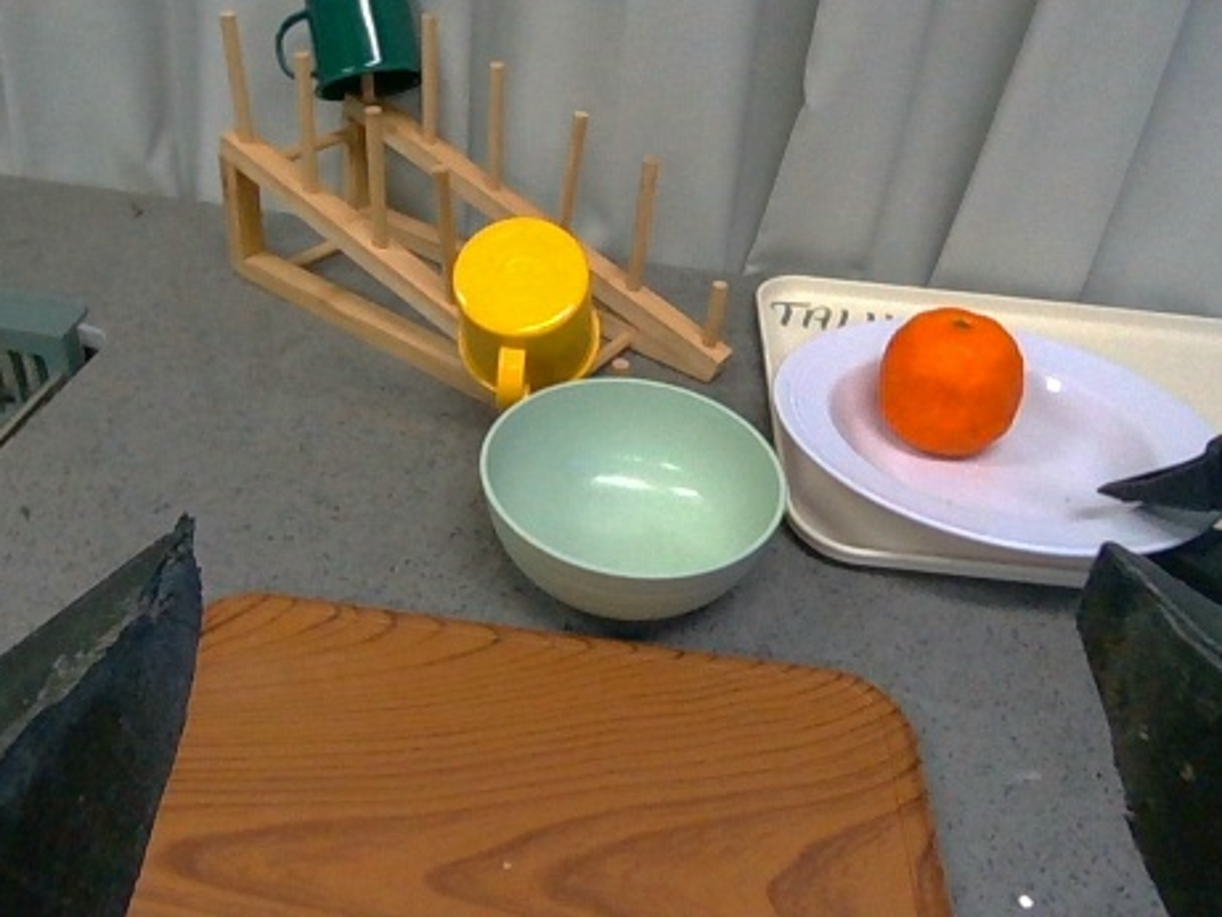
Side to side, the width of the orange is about 0.071 m.
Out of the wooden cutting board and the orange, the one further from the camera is the orange.
